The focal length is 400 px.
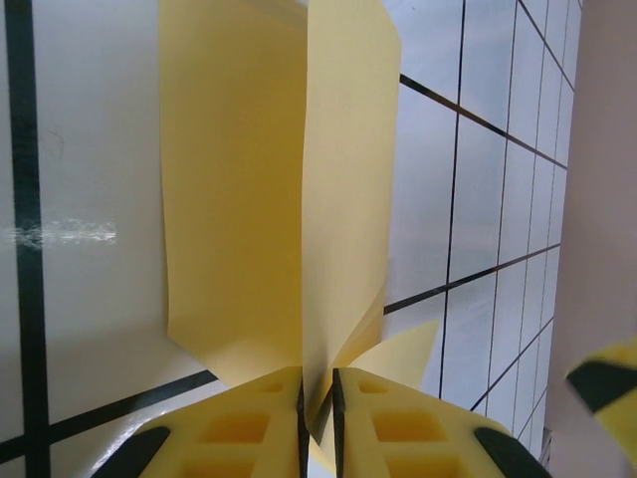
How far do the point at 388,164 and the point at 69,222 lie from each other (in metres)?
0.120

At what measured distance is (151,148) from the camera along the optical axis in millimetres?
87

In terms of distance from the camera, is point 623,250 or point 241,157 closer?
point 241,157

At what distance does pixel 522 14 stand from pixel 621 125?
14.22 inches

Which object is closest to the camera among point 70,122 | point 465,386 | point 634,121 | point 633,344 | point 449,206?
point 70,122

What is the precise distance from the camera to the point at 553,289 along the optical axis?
517 millimetres

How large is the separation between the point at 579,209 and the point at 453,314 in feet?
1.507

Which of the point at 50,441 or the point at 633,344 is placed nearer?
the point at 50,441

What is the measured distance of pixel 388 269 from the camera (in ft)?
0.567

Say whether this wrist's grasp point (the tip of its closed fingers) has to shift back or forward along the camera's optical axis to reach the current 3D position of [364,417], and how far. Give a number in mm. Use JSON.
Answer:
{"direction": "back", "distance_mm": 27}

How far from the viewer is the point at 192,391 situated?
0.329 ft

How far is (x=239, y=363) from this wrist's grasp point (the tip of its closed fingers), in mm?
21

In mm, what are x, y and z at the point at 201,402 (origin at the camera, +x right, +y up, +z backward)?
(-21, -30, -72)

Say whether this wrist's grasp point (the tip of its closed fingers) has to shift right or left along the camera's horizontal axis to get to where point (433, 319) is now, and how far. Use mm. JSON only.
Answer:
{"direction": "right", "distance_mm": 63}

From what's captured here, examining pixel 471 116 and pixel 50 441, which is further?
pixel 471 116

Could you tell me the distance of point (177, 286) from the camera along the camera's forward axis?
0.090m

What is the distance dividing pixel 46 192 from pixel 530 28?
14.68 inches

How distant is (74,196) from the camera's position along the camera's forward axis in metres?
0.076

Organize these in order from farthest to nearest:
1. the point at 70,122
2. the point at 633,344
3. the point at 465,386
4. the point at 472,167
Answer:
the point at 465,386, the point at 472,167, the point at 633,344, the point at 70,122

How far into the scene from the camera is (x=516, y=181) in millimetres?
323

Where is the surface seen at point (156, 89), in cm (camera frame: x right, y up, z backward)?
(-3.5, 3.4, -8.6)

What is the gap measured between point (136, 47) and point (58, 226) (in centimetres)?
4.1

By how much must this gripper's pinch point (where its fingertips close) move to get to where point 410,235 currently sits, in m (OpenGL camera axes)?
(0.043, 0.037, -0.092)

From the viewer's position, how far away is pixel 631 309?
54.6 cm

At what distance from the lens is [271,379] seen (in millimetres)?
81

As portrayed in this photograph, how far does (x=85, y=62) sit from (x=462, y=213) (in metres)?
0.208

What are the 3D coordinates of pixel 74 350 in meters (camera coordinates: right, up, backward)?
(-0.049, -0.022, -0.078)
